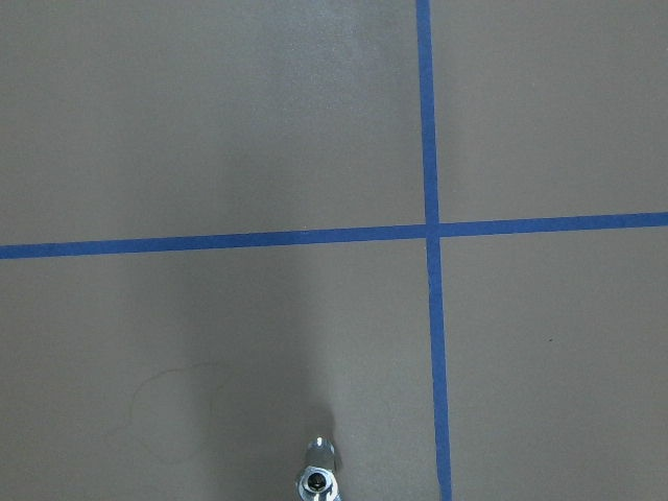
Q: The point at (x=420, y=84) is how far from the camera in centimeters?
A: 35.1 cm.
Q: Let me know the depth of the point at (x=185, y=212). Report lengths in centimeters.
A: 35.4 cm.
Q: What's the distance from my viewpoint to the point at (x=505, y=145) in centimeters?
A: 35.1 cm.
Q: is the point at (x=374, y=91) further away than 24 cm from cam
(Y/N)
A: Y.
